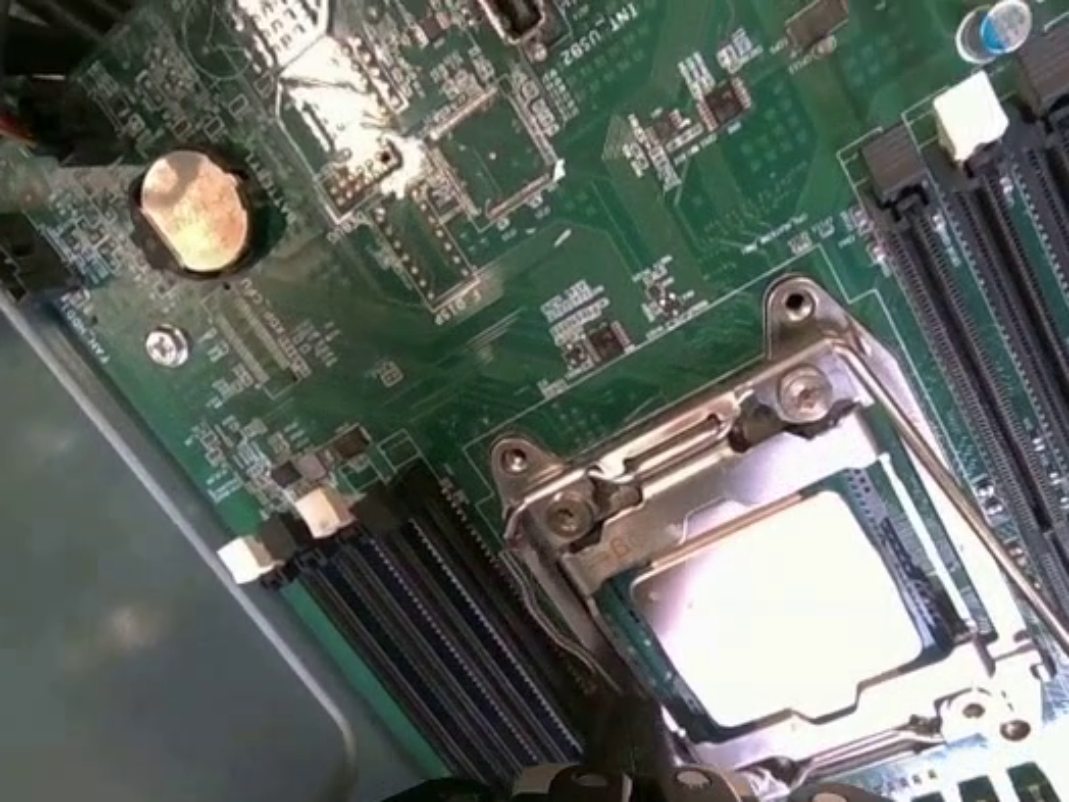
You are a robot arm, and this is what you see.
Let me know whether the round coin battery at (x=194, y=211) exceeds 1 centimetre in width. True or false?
true
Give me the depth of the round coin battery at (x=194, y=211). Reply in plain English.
The round coin battery at (x=194, y=211) sits about 13.5 centimetres away.
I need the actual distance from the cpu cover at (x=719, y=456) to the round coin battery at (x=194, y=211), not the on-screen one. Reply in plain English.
Somewhere around 9.8 centimetres.
